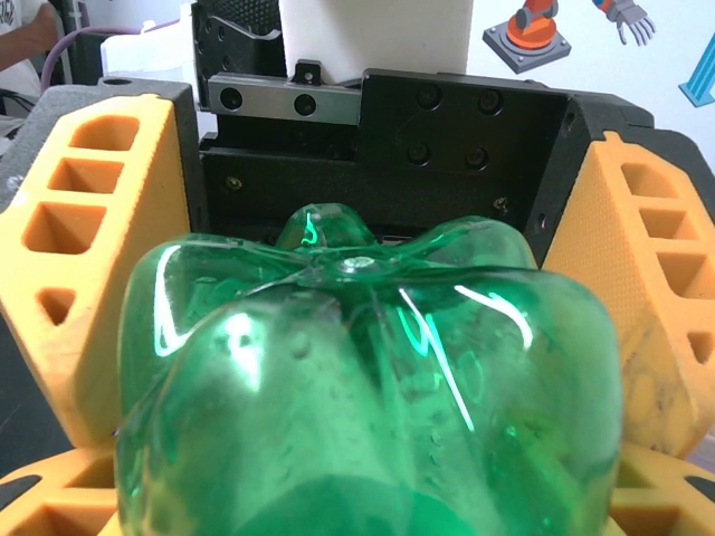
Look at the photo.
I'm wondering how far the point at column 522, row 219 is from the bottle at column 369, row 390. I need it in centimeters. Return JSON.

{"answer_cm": 9.7}

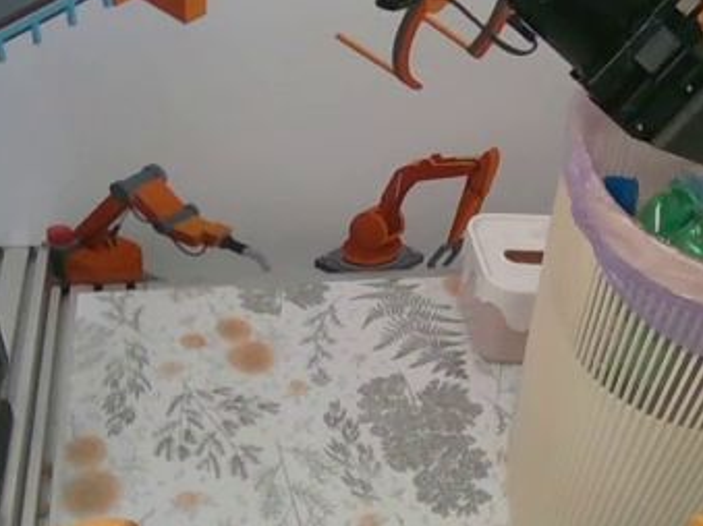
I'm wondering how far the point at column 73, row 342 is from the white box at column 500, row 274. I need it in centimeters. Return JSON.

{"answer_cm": 37.5}

